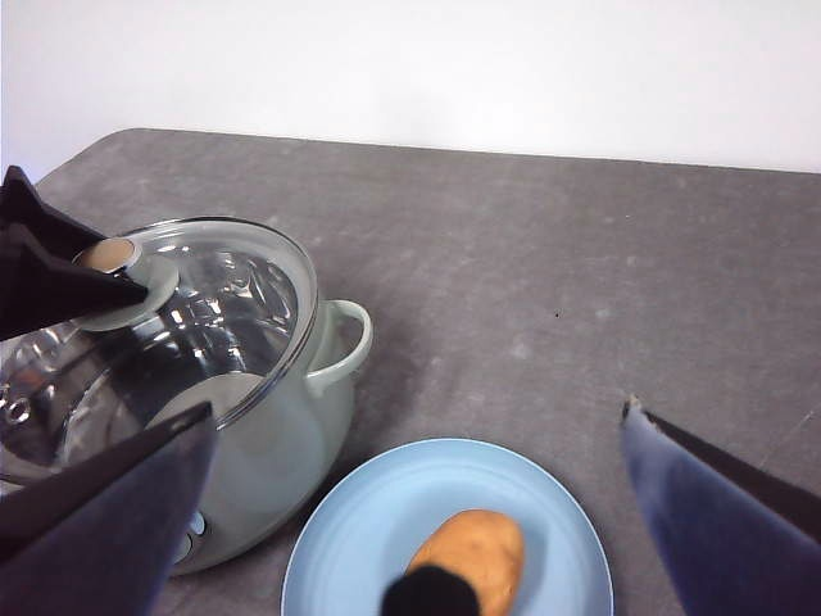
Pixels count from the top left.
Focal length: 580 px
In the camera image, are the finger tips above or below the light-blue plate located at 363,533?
above
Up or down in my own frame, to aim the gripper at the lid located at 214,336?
down
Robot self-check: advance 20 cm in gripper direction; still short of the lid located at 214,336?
yes
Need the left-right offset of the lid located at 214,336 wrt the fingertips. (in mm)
left by 169 mm
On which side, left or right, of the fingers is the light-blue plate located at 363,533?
left
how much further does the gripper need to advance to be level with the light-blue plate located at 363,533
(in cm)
20.3 cm
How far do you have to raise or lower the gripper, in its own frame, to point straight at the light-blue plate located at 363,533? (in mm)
down by 220 mm
